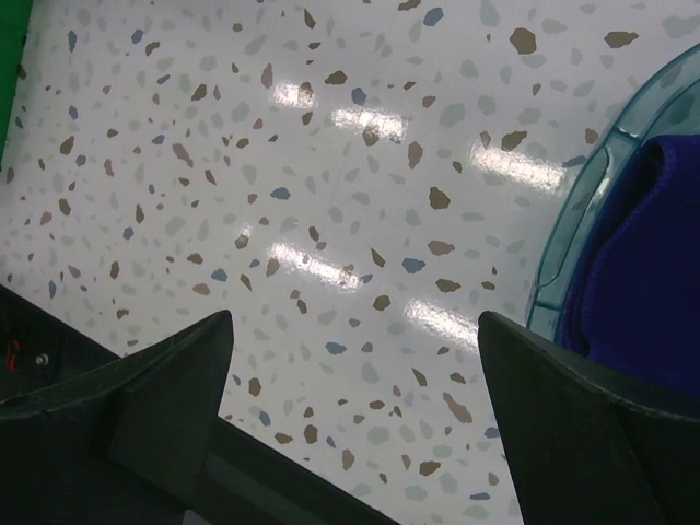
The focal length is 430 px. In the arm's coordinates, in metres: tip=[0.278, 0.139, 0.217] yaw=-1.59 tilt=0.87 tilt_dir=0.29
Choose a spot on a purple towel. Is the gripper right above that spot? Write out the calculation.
Purple towel: at (630, 317)
Spot straight below the gripper: (445, 275)
Offset right in the picture ≈ 0.124 m
Offset up in the picture ≈ -0.022 m
Picture right, in the arm's axes = (cos(yaw), sin(yaw)) = (cos(-1.59), sin(-1.59)) = (-0.019, -1.000)
Picture up, in the arm's axes = (-sin(yaw), cos(yaw)) = (1.000, -0.019)
Move = offset right × picture right + offset up × picture up = 0.124 × (-0.019, -1.000) + (-0.022) × (1.000, -0.019) = (-0.024, -0.124) m
New position = tip + move = (0.278, 0.139) + (-0.024, -0.124) = (0.254, 0.015) m
Distance to move = √((-0.024)² + (-0.124)²) = 0.126 m
Lined up (within 0.02 m)? 0.126 ≥ 0.02, so no
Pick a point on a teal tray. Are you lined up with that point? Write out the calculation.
Teal tray: at (664, 108)
Spot straight below the gripper: (445, 275)
Offset right in the picture ≈ 0.124 m
Offset up in the picture ≈ 0.095 m
Picture right, in the arm's axes = (cos(yaw), sin(yaw)) = (cos(-1.59), sin(-1.59)) = (-0.019, -1.000)
Picture up, in the arm's axes = (-sin(yaw), cos(yaw)) = (1.000, -0.019)
Move = offset right × picture right + offset up × picture up = 0.124 × (-0.019, -1.000) + 0.095 × (1.000, -0.019) = (0.093, -0.126) m
New position = tip + move = (0.278, 0.139) + (0.093, -0.126) = (0.371, 0.013) m
Distance to move = √(0.093² + (-0.126)²) = 0.157 m
Lined up (within 0.02 m)? 0.157 ≥ 0.02, so no
